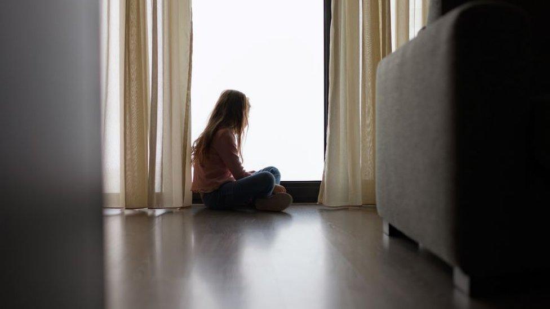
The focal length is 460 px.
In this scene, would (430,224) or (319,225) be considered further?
(319,225)

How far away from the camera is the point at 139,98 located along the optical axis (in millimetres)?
2547

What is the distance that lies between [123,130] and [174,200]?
1.59 feet

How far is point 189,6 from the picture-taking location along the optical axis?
259 centimetres

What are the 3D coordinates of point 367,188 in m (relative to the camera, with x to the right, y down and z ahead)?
(0.53, 0.19, 2.60)

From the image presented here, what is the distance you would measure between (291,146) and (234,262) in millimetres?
1716

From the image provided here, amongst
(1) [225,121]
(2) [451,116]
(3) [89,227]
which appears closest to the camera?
(3) [89,227]

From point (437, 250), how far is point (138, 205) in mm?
1840

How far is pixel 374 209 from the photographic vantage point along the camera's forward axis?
8.12 feet

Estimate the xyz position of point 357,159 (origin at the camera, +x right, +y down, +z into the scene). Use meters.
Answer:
(0.47, 0.03, 2.61)

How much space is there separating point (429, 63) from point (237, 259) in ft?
2.41

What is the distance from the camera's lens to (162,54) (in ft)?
8.36

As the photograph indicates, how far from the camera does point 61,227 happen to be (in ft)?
0.91

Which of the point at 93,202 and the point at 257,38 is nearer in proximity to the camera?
the point at 93,202

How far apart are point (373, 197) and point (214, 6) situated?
1556 millimetres

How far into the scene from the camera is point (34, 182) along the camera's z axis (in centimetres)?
25

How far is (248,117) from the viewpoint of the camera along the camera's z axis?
9.06ft

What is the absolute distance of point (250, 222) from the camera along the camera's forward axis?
2.06m

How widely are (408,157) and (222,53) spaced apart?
190cm

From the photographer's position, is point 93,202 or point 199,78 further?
point 199,78

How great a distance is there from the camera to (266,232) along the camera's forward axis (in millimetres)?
1780

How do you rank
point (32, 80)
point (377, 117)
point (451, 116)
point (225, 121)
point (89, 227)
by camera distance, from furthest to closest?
point (225, 121) > point (377, 117) > point (451, 116) > point (89, 227) > point (32, 80)

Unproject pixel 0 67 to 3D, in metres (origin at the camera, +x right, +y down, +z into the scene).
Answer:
(-0.14, -0.04, 0.24)
